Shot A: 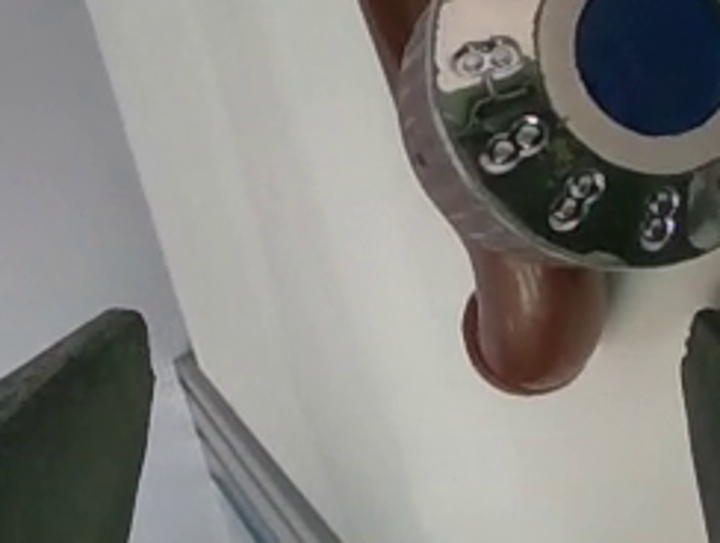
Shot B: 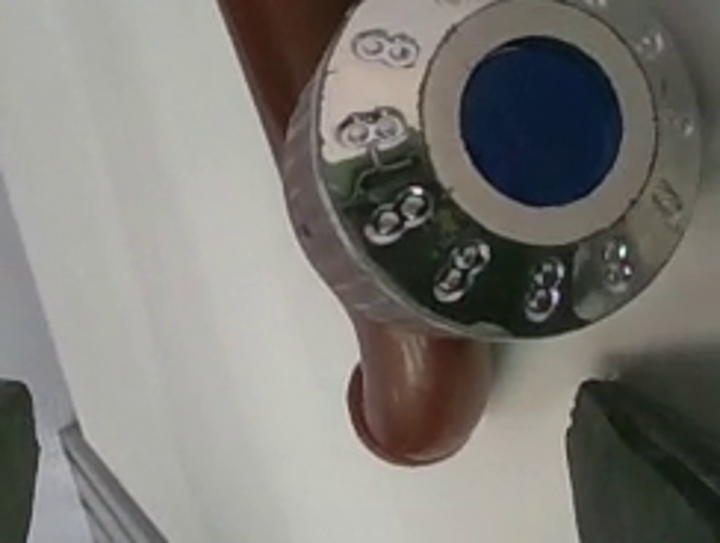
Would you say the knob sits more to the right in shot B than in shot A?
no
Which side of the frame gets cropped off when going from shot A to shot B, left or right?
left
